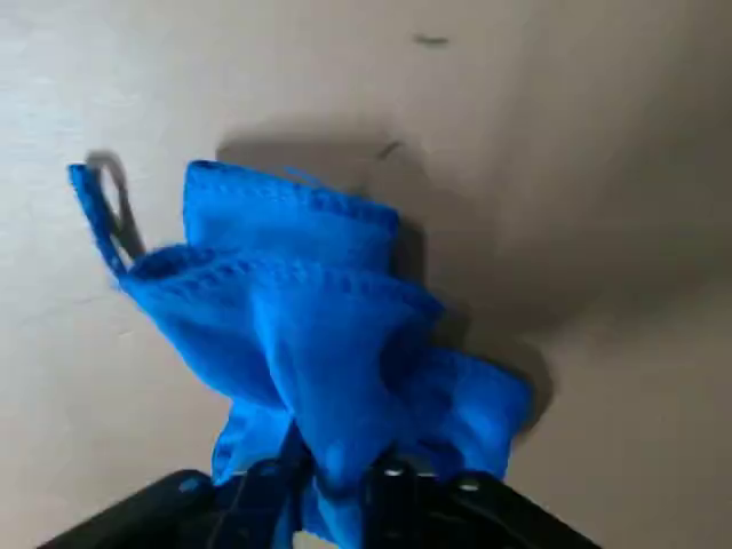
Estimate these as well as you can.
how far up or down should you move the gripper, in its own frame, to line up on the bunched blue cloth near (319, 331)?
[a] 46 millimeters down [b] 46 millimeters up
=> [b]
How far laterally do the gripper fingers have to travel to be aligned with the bunched blue cloth near (319, 331)?
=> 3 millimeters to the left.
